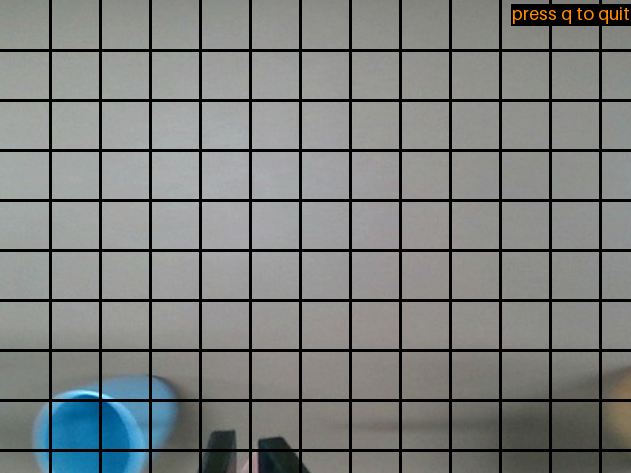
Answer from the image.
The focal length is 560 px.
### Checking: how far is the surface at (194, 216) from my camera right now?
It's about 47.7cm away.

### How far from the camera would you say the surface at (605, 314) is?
About 44.3cm from the camera.

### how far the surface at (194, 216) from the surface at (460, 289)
Around 23.1cm, point to point.

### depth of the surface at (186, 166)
Maybe 47.8cm.

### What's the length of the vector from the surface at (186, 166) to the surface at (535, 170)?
approx 28.7cm

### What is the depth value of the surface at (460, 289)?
I'd estimate 45.4cm.

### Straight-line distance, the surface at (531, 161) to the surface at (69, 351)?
roughly 42.7cm

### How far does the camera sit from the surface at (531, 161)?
That's 44.9cm.

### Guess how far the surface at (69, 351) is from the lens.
It's 48.9cm away.

